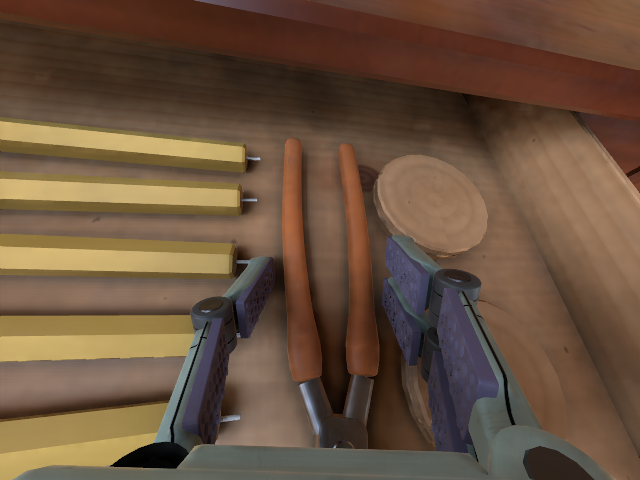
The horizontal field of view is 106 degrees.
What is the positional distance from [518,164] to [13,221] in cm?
36.8

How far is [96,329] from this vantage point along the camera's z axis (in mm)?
108

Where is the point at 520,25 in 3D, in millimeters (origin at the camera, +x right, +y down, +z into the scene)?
(105, -113, 128)

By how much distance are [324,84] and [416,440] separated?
0.966 ft

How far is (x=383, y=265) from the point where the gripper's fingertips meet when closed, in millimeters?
56

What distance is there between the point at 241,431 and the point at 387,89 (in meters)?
0.32

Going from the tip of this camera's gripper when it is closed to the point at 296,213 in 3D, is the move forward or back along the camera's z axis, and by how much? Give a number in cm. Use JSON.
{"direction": "forward", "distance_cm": 2.9}

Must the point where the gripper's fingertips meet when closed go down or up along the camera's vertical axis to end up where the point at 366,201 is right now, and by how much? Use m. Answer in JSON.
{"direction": "up", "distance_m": 0.054}

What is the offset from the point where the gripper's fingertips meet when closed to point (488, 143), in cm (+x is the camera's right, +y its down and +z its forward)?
(17.0, -12.4, 12.4)

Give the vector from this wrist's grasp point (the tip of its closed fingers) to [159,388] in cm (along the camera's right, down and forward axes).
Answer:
(-8.2, 4.8, -1.1)

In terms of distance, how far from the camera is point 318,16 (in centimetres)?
10.0

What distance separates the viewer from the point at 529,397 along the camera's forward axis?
13.0cm

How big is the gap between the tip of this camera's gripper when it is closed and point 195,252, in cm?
7.3

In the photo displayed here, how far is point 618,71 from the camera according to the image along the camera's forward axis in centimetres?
12.8

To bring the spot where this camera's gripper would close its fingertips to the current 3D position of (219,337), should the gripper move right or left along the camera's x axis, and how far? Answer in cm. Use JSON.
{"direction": "left", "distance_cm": 3.8}

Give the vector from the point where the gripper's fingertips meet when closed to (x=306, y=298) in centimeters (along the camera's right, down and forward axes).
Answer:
(-1.2, 0.9, 0.6)

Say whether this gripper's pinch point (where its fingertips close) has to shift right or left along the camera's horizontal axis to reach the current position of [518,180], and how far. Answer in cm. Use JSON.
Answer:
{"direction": "right", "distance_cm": 17.4}

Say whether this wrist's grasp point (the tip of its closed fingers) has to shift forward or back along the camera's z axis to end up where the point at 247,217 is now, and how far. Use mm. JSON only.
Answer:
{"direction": "forward", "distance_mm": 38}

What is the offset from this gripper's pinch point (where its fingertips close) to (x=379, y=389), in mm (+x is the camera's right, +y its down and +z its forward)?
(28, 59, 5)

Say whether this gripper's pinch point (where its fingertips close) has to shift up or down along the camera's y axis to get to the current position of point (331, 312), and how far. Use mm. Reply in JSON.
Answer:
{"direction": "down", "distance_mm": 21}
